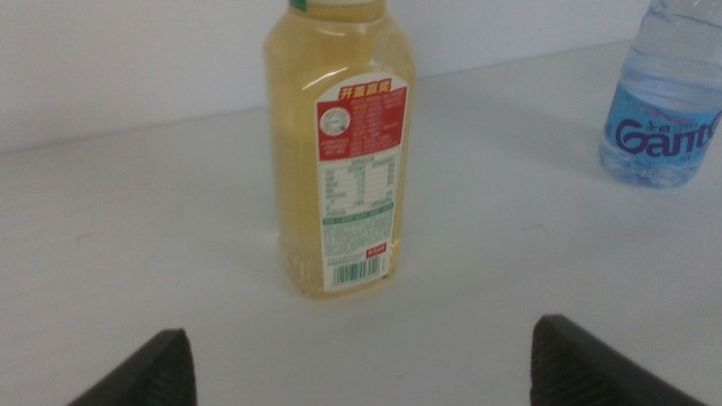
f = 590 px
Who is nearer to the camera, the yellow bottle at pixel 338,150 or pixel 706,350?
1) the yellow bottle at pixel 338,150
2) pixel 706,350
1) the yellow bottle at pixel 338,150
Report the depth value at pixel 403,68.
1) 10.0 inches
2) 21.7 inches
1) 10.0 inches
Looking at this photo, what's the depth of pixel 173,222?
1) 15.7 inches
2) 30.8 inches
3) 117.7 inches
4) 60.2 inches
1) 15.7 inches
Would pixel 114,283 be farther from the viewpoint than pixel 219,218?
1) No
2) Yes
1) No
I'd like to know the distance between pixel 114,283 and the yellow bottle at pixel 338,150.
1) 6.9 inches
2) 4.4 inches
1) 6.9 inches
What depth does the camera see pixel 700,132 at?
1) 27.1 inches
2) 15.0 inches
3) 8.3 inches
2) 15.0 inches
